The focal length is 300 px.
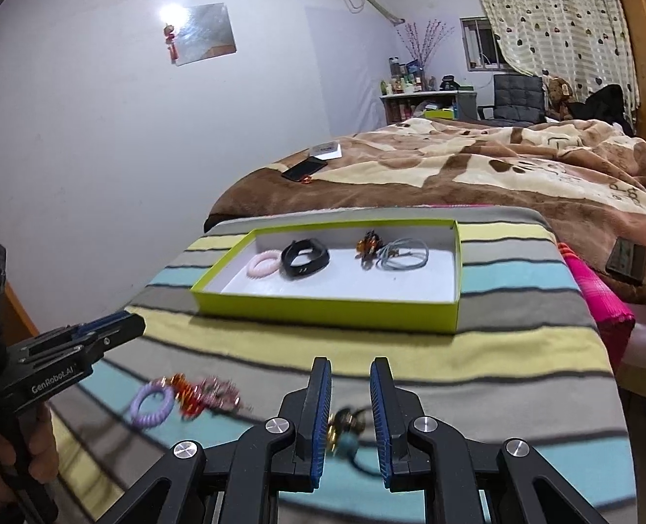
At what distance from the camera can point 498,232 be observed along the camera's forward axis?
0.337 m

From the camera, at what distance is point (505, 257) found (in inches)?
11.34

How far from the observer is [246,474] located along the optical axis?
55 mm

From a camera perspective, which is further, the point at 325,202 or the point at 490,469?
the point at 325,202

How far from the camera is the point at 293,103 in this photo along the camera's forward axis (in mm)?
1831

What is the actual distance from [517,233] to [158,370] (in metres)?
0.448

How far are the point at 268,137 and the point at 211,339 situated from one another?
68.53 inches

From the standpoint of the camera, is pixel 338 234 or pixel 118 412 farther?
pixel 338 234

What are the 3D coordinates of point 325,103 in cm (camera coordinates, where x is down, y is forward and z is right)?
(-117.5, 201.1, 0.1)

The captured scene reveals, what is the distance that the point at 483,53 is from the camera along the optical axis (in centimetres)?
189.2

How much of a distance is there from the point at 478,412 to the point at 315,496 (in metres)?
0.116

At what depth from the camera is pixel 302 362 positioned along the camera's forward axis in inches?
9.29

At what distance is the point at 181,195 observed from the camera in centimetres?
149.4

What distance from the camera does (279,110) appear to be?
177.7cm

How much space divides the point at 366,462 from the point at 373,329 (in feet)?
0.384

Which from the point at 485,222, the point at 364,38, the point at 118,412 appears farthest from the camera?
the point at 364,38

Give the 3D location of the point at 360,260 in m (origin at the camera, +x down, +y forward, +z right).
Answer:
(-0.002, 0.349, 0.044)

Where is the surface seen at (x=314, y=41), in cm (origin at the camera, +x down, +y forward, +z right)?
(-163.1, 178.2, -10.3)

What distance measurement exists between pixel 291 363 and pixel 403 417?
0.173 meters

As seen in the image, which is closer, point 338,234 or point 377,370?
point 377,370

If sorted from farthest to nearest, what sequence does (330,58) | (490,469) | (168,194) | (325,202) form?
(330,58) > (168,194) > (325,202) > (490,469)

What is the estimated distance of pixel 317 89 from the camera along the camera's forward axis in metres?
1.923

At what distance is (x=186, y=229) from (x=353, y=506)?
1665 millimetres
